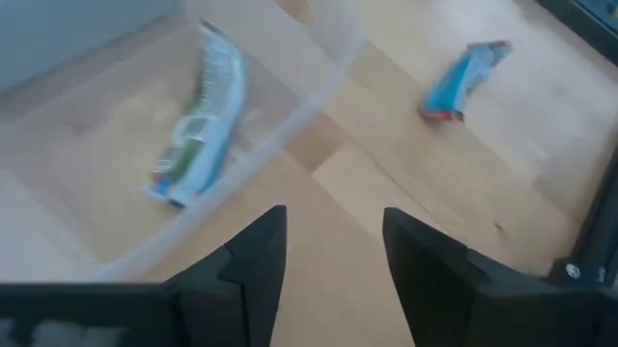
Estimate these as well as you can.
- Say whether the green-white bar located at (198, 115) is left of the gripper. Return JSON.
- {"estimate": true}
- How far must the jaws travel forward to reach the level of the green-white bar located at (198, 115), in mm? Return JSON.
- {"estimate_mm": 91}
